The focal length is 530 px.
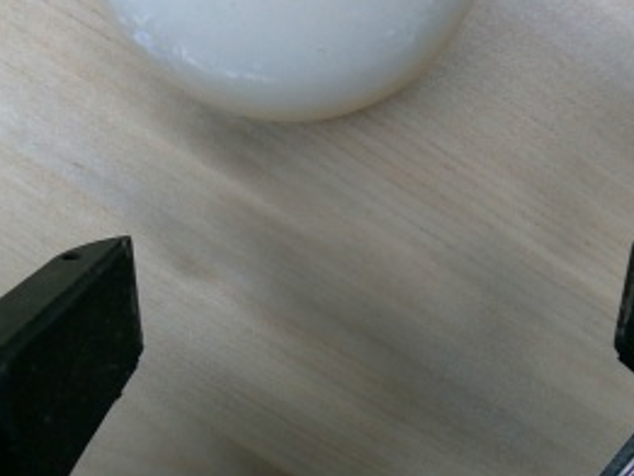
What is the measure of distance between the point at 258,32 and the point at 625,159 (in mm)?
89

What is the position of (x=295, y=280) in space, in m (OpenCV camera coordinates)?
(-0.005, 0.010, 0.126)

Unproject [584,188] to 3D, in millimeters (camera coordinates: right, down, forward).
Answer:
(61, -11, 119)

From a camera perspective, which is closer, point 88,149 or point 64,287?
point 64,287

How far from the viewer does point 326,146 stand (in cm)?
11.8

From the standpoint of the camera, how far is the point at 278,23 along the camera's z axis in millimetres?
75

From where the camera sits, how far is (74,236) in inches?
4.90

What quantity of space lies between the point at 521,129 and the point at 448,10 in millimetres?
48

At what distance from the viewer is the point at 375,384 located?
0.434 ft

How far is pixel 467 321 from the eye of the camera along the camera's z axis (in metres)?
0.128

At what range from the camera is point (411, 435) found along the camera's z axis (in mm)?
135

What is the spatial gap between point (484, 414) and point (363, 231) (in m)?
0.057

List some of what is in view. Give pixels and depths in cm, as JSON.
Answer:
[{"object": "soap", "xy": [287, 8], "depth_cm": 7.4}]

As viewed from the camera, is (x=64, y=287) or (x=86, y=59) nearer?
(x=64, y=287)

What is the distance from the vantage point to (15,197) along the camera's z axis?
0.403 feet

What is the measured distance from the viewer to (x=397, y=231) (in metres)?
0.123

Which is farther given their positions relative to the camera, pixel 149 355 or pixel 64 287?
pixel 149 355

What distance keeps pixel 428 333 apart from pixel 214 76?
0.266 ft
